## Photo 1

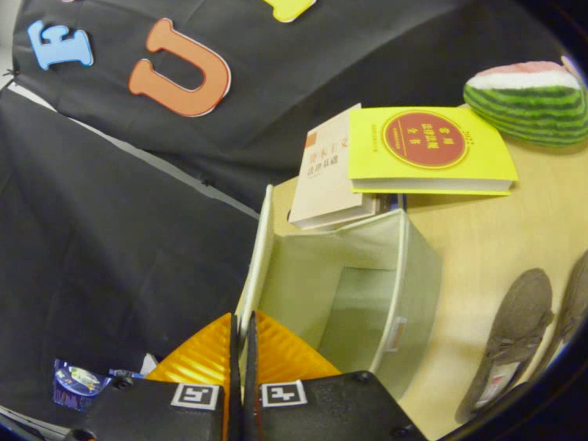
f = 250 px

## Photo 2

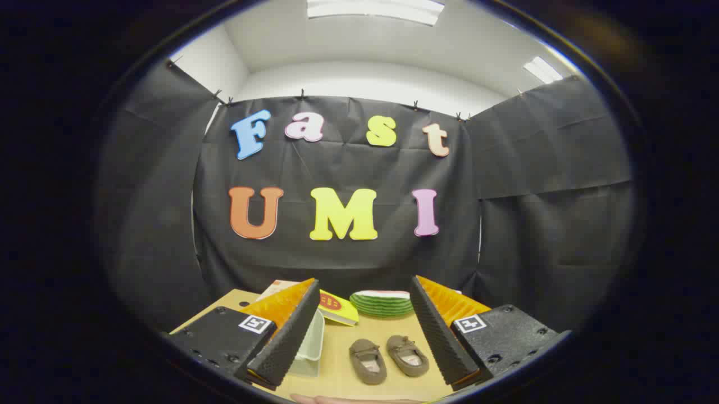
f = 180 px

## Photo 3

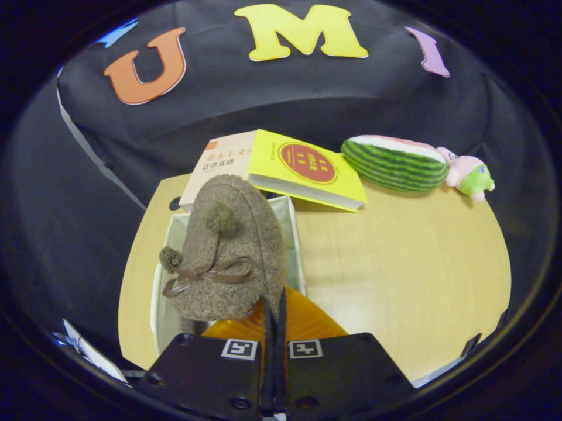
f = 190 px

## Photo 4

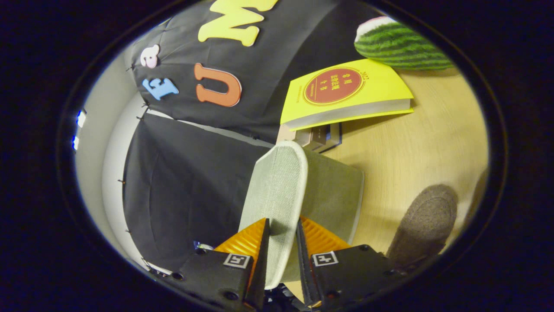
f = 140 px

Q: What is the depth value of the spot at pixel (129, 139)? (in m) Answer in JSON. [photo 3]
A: {"result_m": 0.506}
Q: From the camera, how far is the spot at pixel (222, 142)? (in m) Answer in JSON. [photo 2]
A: {"result_m": 0.881}
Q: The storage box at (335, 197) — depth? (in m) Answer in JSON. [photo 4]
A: {"result_m": 0.172}
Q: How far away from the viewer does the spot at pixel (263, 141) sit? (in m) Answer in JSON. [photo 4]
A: {"result_m": 1.107}
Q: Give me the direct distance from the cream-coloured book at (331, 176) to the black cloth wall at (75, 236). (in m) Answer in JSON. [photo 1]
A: {"result_m": 1.000}
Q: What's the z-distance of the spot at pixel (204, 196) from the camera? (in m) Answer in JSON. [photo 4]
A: {"result_m": 0.996}
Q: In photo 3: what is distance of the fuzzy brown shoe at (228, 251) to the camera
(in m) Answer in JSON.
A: {"result_m": 0.111}
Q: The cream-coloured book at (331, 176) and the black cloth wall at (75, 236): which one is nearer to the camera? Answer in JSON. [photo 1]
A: {"result": "cream-coloured book"}
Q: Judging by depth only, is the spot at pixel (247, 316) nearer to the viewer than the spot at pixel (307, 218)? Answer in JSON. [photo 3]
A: {"result": true}
